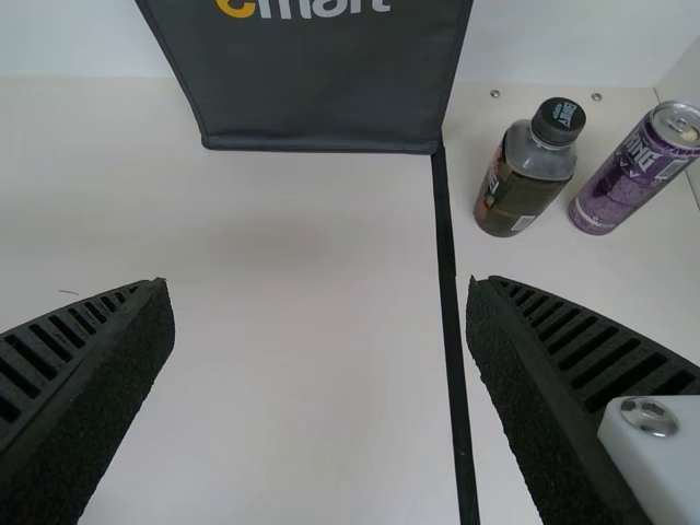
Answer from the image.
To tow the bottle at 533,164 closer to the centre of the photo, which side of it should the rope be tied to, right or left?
left

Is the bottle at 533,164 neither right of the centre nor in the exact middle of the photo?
no

